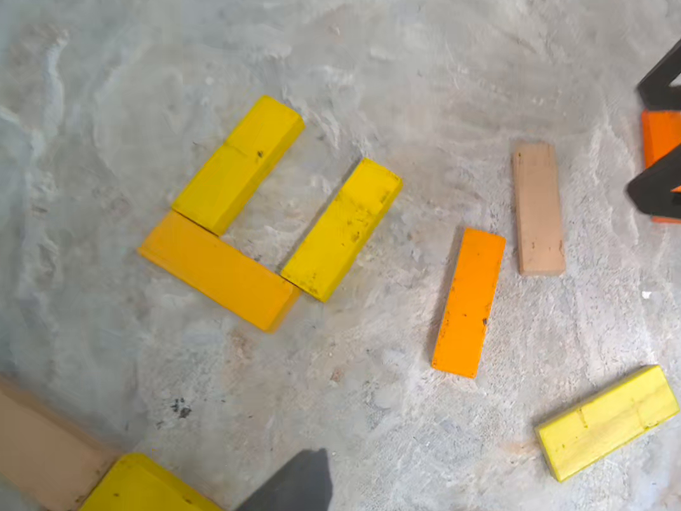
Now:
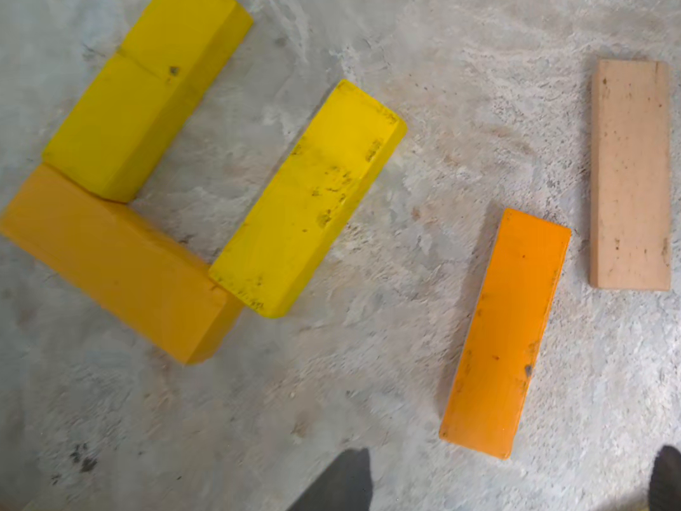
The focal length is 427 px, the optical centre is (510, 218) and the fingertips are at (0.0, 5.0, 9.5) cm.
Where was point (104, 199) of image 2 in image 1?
[211, 232]
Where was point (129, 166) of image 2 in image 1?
[229, 211]
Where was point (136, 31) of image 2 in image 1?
[235, 131]
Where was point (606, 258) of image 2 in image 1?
[527, 253]
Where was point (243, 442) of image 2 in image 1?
[296, 388]
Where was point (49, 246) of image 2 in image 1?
[176, 261]
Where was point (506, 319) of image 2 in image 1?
[470, 291]
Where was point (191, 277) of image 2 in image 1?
[269, 276]
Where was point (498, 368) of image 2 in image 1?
[466, 321]
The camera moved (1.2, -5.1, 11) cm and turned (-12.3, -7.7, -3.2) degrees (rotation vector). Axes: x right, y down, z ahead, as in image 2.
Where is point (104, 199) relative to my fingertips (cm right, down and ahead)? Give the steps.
In image 1: (211, 232)
Lens distortion: small
Without the rotation = (211, 232) rotated by (12.3, 7.7, 3.2) degrees = (287, 128)
Disparity in x = 287 − 104 = 183 px
Pixels from centre = 287 − 510 = -223 px
Depth = (focal length × move right − pixels from centre × move ahead) / disparity = (427 × 1.2 − (-223) × 11) / 183 = (512.4 − (-2453)) / 183 = 2965.4 / 183 = 16.2 cm
Right of the camera = (x − centre x) × depth / focal length = (104 − 510) × 16.2 / 427 = -15.4 cm
Down from the camera = (y − centre y) × depth / focal length = (199 − 218) × 16.2 / 427 = -0.7 cm
From the fingertips = (right, down, depth) − fingertips = (-15.4, -0.7, 16.2) − (0.0, 5.0, 9.5) = (-15.4, -5.7, 6.7) cm
Between the fingers? no
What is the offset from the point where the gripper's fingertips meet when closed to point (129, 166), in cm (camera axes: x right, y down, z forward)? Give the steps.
In image 1: (229, 211)
Lens distortion: small
Without the rotation = (229, 211) rotated by (12.3, 7.7, 3.2) degrees = (302, 108)
Disparity in x = 302 − 129 = 173 px
Pixels from centre = 302 − 510 = -208 px
Depth = (focal length × move right − pixels from centre × move ahead) / disparity = (427 × 1.2 − (-208) × 11) / 173 = (512.4 − (-2288)) / 173 = 2800.4 / 173 = 16.2 cm
Right of the camera = (x − centre x) × depth / focal length = (129 − 510) × 16.2 / 427 = -14.5 cm
Down from the camera = (y − centre y) × depth / focal length = (166 − 218) × 16.2 / 427 = -2.0 cm
From the fingertips = (right, down, depth) − fingertips = (-14.5, -2.0, 16.2) − (0.0, 5.0, 9.5) = (-14.5, -7.0, 6.7) cm
Between the fingers? no
